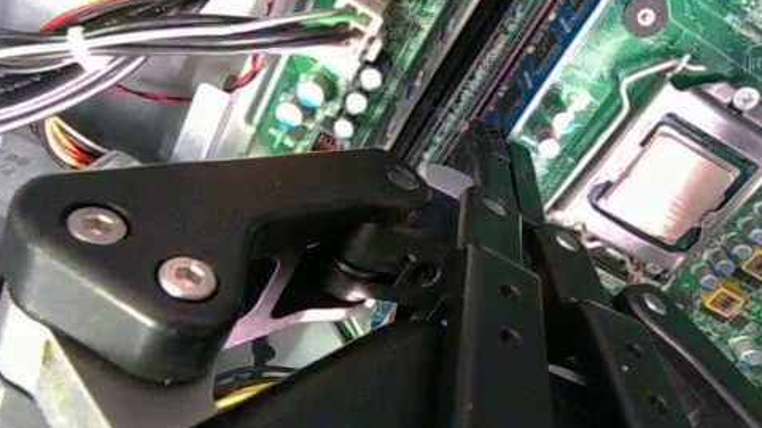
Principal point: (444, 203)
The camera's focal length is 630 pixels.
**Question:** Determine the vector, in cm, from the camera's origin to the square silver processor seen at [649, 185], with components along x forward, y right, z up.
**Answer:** [19.2, 6.2, 0.5]

